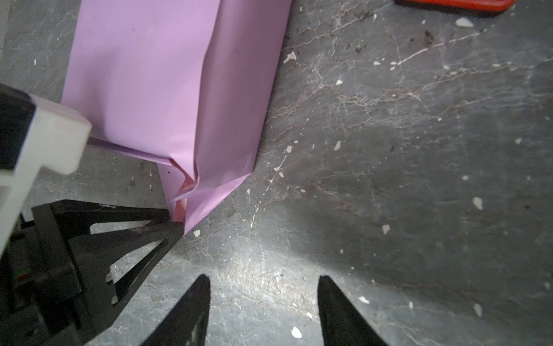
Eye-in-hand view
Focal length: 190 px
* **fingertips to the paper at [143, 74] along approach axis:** 5.6 centimetres
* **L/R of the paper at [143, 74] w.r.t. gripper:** left
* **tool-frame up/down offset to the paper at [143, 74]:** up 8.5 centimetres
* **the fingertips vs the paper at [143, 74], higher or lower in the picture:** lower
